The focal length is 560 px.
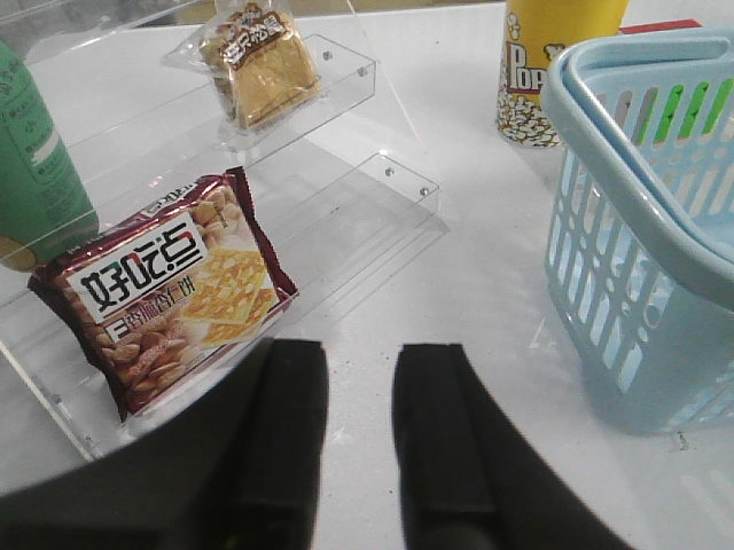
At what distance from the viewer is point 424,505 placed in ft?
0.230

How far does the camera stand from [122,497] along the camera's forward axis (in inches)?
2.51

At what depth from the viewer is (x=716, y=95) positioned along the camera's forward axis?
40.7 cm

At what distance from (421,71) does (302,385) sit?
68.3 centimetres

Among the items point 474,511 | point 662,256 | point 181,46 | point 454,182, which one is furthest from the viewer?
point 454,182

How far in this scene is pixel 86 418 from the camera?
39.3 cm

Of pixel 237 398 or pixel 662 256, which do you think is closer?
pixel 237 398

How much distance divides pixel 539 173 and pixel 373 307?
0.792 feet

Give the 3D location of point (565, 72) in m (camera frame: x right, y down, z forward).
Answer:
(0.121, -0.108, 0.345)

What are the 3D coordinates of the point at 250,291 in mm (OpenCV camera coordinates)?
(-86, 31, 410)

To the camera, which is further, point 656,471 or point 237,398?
point 656,471

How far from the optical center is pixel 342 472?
367mm

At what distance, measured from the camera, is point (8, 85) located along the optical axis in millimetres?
287

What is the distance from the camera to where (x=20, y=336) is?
1.462ft

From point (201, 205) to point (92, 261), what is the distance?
0.073 m

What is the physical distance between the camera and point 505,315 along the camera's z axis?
452 mm

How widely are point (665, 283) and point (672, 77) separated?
0.571ft

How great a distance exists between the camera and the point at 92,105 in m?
0.684

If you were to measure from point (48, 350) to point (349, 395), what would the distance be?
0.773ft

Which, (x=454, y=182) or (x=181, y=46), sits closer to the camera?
(x=181, y=46)

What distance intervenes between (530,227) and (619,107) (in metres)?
0.148

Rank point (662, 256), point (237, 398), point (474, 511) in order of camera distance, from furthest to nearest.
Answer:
point (662, 256) → point (237, 398) → point (474, 511)

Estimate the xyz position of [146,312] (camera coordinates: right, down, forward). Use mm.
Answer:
(-139, 39, 355)
